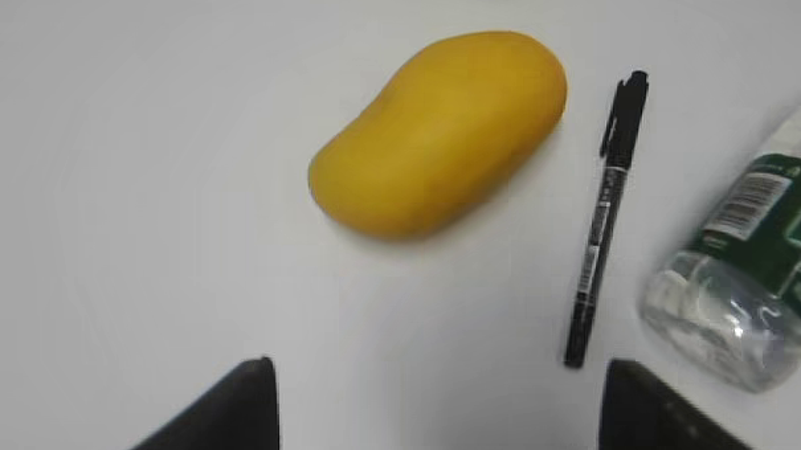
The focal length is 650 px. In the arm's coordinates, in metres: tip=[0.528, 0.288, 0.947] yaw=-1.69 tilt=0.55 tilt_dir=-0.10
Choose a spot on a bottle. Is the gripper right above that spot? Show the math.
Bottle: pixel (743, 301)
Going straight down, the gripper lands at: (434, 381)
Gap right in the picture: about 0.112 m
Gap up in the picture: about 0.033 m
Picture right, in the arm's axes = (cos(yaw), sin(yaw)) = (cos(-1.69), sin(-1.69)) = (-0.119, -0.993)
Picture up, in the arm's axes = (-sin(yaw), cos(yaw)) = (0.993, -0.119)
Move = gap right * picture right + gap up * picture up = 0.112 * (-0.119, -0.993) + 0.033 * (0.993, -0.119) = (0.019, -0.115) m
Goal = tip + move = (0.528, 0.288) + (0.019, -0.115) = (0.547, 0.173) m
Length of the move = sqrt(0.019^2 + (-0.115)^2) = 0.117 m
Lined up (within 0.02 m)? 0.117 >= 0.02, so no
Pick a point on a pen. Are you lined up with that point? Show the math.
Pen: pixel (630, 95)
Going straight down, the gripper lands at: (434, 381)
Gap right in the picture: about 0.088 m
Gap up in the picture: about 0.128 m
Picture right, in the arm's axes = (cos(yaw), sin(yaw)) = (cos(-1.69), sin(-1.69)) = (-0.119, -0.993)
Picture up, in the arm's axes = (-sin(yaw), cos(yaw)) = (0.993, -0.119)
Move = gap right * picture right + gap up * picture up = 0.088 * (-0.119, -0.993) + 0.128 * (0.993, -0.119) = (0.117, -0.103) m
Goal = tip + move = (0.528, 0.288) + (0.117, -0.103) = (0.645, 0.185) m
Length of the move = sqrt(0.117^2 + (-0.103)^2) = 0.156 m
Lined up (within 0.02 m)? 0.156 >= 0.02, so no
